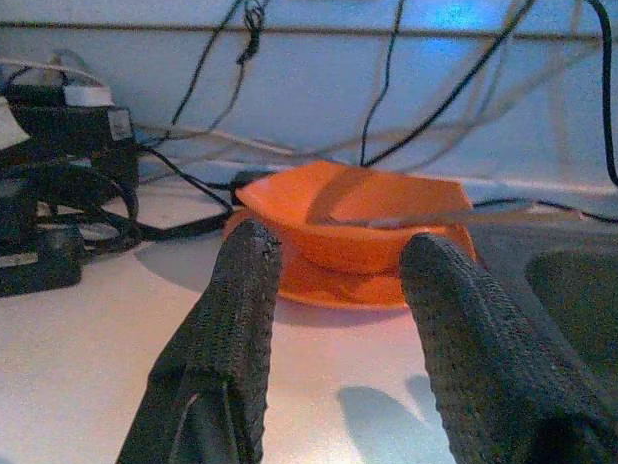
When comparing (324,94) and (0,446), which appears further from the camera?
(324,94)

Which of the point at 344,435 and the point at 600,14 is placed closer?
the point at 344,435

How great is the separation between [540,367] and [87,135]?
0.50 metres

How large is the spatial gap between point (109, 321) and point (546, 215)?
0.46 metres

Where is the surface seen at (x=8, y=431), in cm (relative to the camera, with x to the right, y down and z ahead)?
(-14.1, 9.4, 19.0)

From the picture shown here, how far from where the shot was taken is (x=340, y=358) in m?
0.24

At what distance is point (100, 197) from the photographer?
450mm

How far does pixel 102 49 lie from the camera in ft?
1.68

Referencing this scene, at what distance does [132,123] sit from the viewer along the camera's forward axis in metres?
0.51

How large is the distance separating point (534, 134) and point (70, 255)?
0.49 metres

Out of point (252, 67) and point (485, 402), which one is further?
point (252, 67)

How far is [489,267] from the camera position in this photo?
0.37 meters

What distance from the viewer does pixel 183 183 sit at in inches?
20.99

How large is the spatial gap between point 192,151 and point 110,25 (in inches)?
7.04

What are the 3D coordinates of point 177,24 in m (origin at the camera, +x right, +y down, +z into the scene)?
(-0.156, -0.245, 0.473)

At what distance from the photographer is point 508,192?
1.612ft

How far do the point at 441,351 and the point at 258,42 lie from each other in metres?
0.47

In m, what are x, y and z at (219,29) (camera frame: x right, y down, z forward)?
(-0.104, -0.236, 0.466)

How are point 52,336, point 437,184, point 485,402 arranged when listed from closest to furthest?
1. point 485,402
2. point 52,336
3. point 437,184

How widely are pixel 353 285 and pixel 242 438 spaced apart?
25.7 cm

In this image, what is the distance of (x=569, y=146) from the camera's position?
0.46m

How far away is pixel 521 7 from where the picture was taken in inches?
15.94

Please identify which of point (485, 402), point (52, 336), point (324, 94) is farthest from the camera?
point (324, 94)
